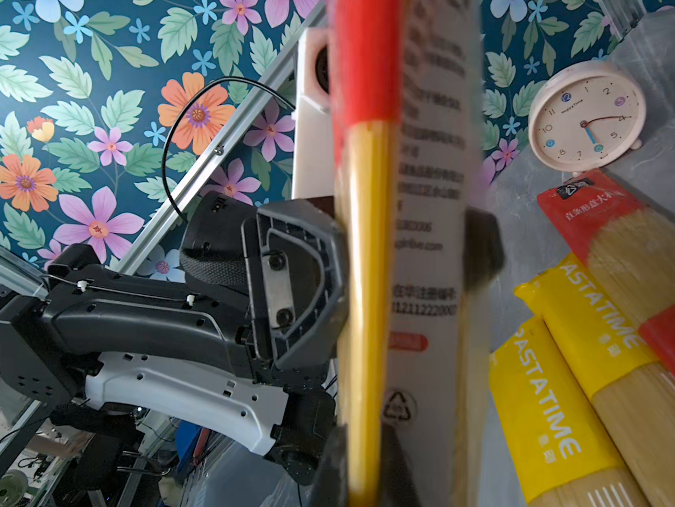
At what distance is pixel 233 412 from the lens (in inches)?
15.29

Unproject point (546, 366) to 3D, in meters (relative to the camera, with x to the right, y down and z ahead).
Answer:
(0.204, 0.102, 0.332)

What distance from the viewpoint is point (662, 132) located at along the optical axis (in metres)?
0.400

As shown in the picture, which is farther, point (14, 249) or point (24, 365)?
point (14, 249)

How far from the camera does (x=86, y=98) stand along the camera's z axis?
0.566m

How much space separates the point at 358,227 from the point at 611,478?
1.041 feet

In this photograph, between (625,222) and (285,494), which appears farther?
(285,494)

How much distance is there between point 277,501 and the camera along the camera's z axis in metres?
0.570

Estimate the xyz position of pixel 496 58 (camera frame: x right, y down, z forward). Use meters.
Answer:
(0.291, -0.333, 0.612)

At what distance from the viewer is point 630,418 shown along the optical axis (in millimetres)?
261

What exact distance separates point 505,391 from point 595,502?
0.112 metres

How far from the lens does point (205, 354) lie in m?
0.310

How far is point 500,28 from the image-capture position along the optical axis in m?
0.595

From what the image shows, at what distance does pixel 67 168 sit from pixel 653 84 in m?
0.890

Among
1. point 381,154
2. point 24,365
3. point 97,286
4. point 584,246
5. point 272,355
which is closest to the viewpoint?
point 381,154

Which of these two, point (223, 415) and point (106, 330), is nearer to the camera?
point (106, 330)

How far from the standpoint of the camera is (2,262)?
0.630 m

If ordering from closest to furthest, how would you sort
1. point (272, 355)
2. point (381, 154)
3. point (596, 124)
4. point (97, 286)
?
point (381, 154) → point (272, 355) → point (97, 286) → point (596, 124)

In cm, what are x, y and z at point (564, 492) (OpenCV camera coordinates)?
(17.8, 17.5, 27.0)

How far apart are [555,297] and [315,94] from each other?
13.11 inches

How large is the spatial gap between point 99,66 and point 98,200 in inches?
7.86

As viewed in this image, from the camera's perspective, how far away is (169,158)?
2.007ft

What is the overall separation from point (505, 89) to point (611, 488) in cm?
60.5
